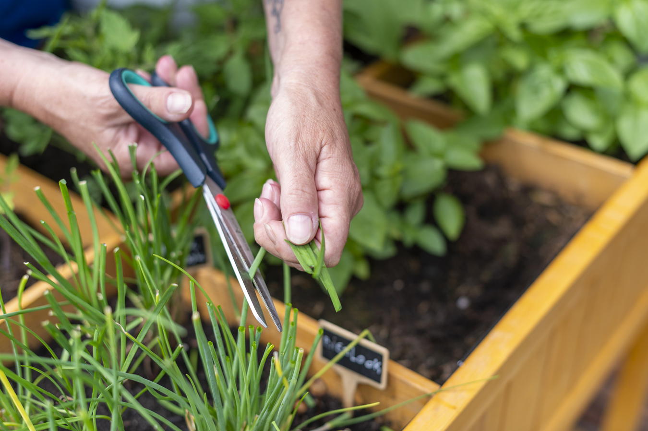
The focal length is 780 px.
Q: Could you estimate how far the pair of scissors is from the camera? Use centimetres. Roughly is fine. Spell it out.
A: Fifty-two centimetres
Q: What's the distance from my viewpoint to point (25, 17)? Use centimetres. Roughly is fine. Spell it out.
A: Seventy-five centimetres
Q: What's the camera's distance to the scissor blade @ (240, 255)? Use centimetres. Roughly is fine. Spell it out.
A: Forty-nine centimetres
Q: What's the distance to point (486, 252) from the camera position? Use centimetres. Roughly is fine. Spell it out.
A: Seventy-seven centimetres
